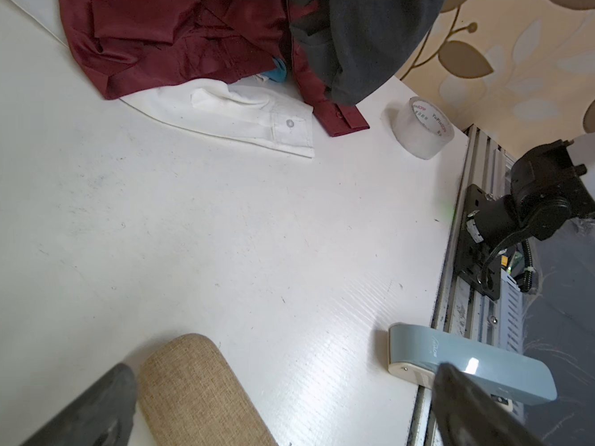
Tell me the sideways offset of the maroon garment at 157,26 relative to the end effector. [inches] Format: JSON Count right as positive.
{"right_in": -6.0}
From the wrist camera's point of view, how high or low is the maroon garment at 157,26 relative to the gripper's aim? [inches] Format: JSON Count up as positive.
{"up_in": 4.4}
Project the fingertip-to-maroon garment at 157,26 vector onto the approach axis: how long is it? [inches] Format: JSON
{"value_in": 14.3}
